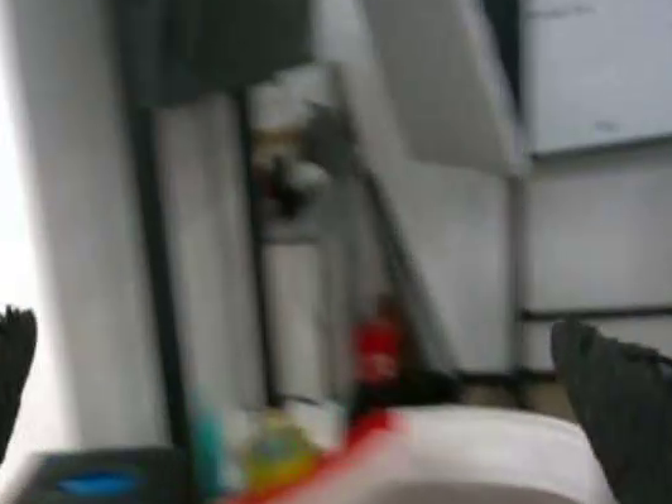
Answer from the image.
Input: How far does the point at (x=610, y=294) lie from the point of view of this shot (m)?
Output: roughly 2.90 m
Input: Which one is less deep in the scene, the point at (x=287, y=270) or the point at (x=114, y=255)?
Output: the point at (x=114, y=255)
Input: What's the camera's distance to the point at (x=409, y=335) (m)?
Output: roughly 2.98 m
